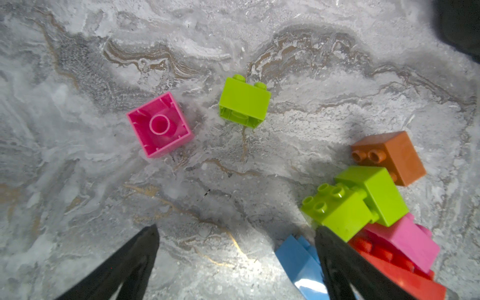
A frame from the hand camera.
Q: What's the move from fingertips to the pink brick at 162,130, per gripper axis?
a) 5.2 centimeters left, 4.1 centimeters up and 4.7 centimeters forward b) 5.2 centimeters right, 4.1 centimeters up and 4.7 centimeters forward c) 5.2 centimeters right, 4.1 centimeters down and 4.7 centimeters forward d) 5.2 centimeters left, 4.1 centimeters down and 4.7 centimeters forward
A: a
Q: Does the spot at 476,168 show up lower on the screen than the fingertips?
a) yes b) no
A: b
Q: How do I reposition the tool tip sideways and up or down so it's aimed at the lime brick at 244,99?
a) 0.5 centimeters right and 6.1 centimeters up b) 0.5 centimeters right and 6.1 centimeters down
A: a
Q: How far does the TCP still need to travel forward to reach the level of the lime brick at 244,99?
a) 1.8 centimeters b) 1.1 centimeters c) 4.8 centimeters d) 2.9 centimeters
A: c
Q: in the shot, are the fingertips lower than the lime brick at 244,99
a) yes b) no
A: a
